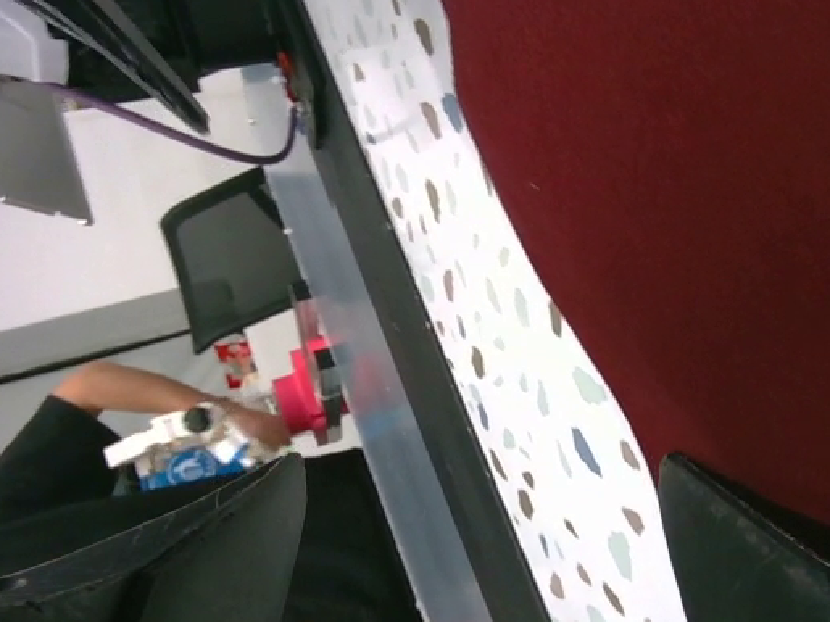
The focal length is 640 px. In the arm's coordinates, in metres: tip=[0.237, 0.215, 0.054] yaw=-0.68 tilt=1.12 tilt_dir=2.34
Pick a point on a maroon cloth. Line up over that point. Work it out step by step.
Maroon cloth: pixel (742, 184)
Going straight down, the gripper lands at: (649, 407)
Offset right in the image ≈ 0.010 m
Offset up in the image ≈ 0.066 m
Image right, in the arm's axes = (cos(yaw), sin(yaw)) = (cos(-0.68), sin(-0.68)) = (0.778, -0.629)
Image up, in the arm's axes = (-sin(yaw), cos(yaw)) = (0.629, 0.778)
Move = offset right · image right + offset up · image up = 0.010 · (0.778, -0.629) + 0.066 · (0.629, 0.778) = (0.049, 0.045) m
New position = tip + move = (0.237, 0.215) + (0.049, 0.045) = (0.286, 0.260) m
Distance to move = √(0.049² + 0.045²) = 0.067 m
Lined up before the move (within 0.02 m)? 0.067 ≥ 0.02, so no
